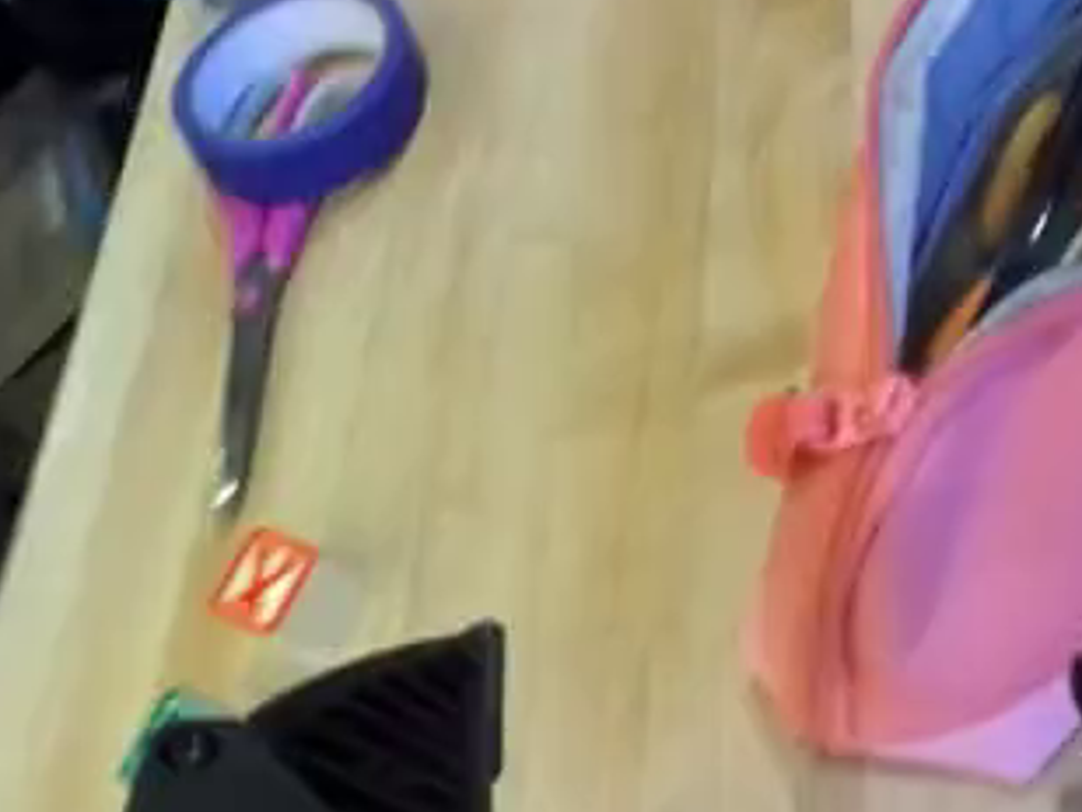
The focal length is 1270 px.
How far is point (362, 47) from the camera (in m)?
0.513
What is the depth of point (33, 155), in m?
2.168
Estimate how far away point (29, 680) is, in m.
0.457
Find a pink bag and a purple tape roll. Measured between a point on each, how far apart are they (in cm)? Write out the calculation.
Pink bag: at (1031, 491), depth ~ 25.9 cm
Purple tape roll: at (323, 19), depth ~ 51.3 cm
Gap across the image ~ 27.5 cm
Depth gap = 51.3 - 25.9 = 25.4 cm
Straight-line distance = sqrt(gap across the image**2 + depth gap**2) = sqrt(27.5**2 + 25.4**2) = 37.4 cm
